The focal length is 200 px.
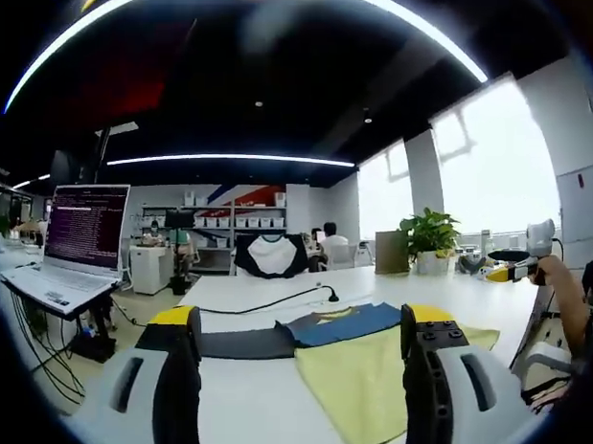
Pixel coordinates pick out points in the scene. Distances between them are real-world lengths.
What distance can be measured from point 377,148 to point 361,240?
2.104 metres

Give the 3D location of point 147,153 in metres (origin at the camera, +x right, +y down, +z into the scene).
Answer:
(-3.349, -1.497, 3.383)

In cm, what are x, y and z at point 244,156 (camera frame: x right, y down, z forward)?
(-104.4, -130.9, 380.2)

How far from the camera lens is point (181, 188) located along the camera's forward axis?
16.653ft

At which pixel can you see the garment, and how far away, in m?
[358,374], 0.243 m

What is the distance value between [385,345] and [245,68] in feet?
8.453

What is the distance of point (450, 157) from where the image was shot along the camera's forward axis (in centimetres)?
213.0

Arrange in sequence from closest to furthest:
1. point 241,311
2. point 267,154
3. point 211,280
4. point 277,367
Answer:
point 277,367 → point 241,311 → point 211,280 → point 267,154

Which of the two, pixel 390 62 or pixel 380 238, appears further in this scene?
pixel 390 62

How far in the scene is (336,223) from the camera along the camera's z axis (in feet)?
18.710

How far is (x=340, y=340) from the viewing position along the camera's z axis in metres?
0.371

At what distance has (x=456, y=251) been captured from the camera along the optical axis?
0.893 m

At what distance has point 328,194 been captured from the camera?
19.717ft

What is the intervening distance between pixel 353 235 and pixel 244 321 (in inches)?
181.73

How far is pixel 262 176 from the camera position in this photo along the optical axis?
5433mm

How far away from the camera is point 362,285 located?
0.856m

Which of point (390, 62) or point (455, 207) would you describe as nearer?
point (390, 62)

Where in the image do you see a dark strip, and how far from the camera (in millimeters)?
(243,344), 363 millimeters

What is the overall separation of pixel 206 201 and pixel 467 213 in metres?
5.786

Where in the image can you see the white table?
(248, 403)
